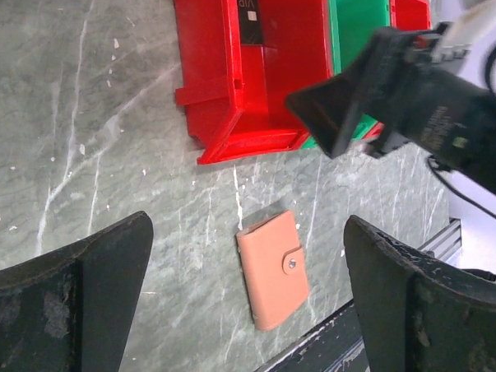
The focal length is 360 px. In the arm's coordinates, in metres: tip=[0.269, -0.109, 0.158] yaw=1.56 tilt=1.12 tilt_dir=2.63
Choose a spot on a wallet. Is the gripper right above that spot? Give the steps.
Wallet: at (272, 256)
Spot straight below the gripper: (105, 202)
Gap right in the image ≈ 0.160 m
Gap up in the image ≈ -0.059 m
Image right, in the arm's axes = (cos(yaw), sin(yaw)) = (cos(1.56), sin(1.56)) = (0.011, 1.000)
Image up, in the arm's axes = (-sin(yaw), cos(yaw)) = (-1.000, 0.011)
Move = gap right * image right + gap up * image up = 0.160 * (0.011, 1.000) + (-0.059) * (-1.000, 0.011) = (0.061, 0.159) m
Target = tip + move = (0.269, -0.109) + (0.061, 0.159) = (0.330, 0.050) m
Distance to move = sqrt(0.061^2 + 0.159^2) = 0.170 m
Lined up (within 0.02 m)? 0.170 >= 0.02, so no
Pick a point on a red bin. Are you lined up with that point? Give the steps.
Red bin: at (229, 77)
Spot straight below the gripper: (105, 202)
Gap right in the image ≈ 0.052 m
Gap up in the image ≈ 0.086 m
Image right, in the arm's axes = (cos(yaw), sin(yaw)) = (cos(1.56), sin(1.56)) = (0.011, 1.000)
Image up, in the arm's axes = (-sin(yaw), cos(yaw)) = (-1.000, 0.011)
Move = gap right * image right + gap up * image up = 0.052 * (0.011, 1.000) + 0.086 * (-1.000, 0.011) = (-0.085, 0.053) m
Target = tip + move = (0.269, -0.109) + (-0.085, 0.053) = (0.184, -0.056) m
Distance to move = sqrt((-0.085)^2 + 0.053^2) = 0.100 m
Lined up (within 0.02 m)? 0.100 >= 0.02, so no
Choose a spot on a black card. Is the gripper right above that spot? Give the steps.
Black card: at (248, 5)
Spot straight below the gripper: (105, 202)
Gap right in the image ≈ 0.129 m
Gap up in the image ≈ 0.187 m
Image right, in the arm's axes = (cos(yaw), sin(yaw)) = (cos(1.56), sin(1.56)) = (0.011, 1.000)
Image up, in the arm's axes = (-sin(yaw), cos(yaw)) = (-1.000, 0.011)
Move = gap right * image right + gap up * image up = 0.129 * (0.011, 1.000) + 0.187 * (-1.000, 0.011) = (-0.186, 0.131) m
Target = tip + move = (0.269, -0.109) + (-0.186, 0.131) = (0.083, 0.022) m
Distance to move = sqrt((-0.186)^2 + 0.131^2) = 0.228 m
Lined up (within 0.02 m)? 0.228 >= 0.02, so no
